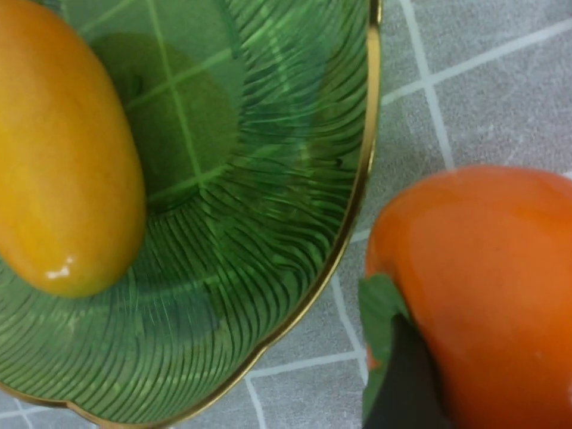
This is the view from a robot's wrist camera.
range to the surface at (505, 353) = 8.3cm.
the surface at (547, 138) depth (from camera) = 14.3cm.
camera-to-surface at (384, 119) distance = 16.9cm.
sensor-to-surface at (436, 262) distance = 9.7cm.
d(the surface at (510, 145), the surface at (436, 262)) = 6.9cm.
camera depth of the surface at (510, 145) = 14.9cm.
